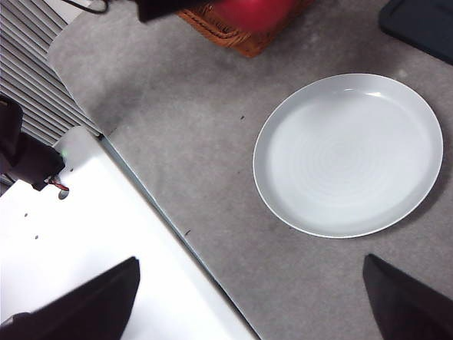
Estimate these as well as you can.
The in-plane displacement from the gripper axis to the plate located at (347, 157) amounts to 0.099 metres right and 0.034 metres down.
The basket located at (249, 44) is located 0.381 metres from the end effector's fingertips.
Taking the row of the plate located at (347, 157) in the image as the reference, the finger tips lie below it.
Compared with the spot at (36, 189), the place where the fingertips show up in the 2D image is lower.
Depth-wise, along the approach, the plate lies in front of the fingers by 0.242 metres.
